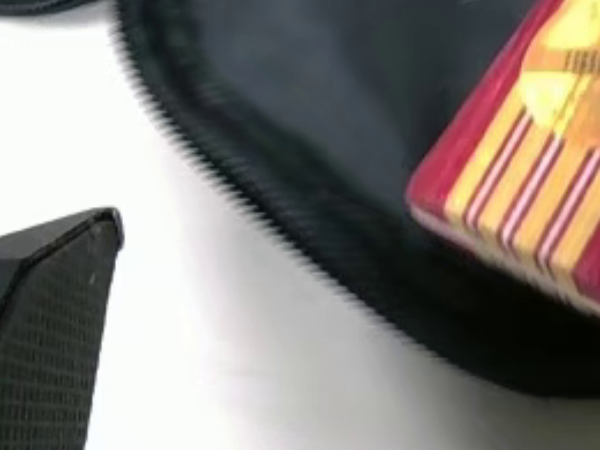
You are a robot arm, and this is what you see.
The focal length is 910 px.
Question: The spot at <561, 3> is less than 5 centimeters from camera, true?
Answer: No

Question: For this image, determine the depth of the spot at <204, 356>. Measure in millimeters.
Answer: 144 millimeters

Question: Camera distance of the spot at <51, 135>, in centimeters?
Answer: 17 centimeters

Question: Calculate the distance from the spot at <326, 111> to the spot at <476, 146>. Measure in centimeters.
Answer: 4 centimeters

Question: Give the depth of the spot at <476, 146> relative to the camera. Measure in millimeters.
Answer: 110 millimeters

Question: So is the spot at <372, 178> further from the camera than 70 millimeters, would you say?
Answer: Yes

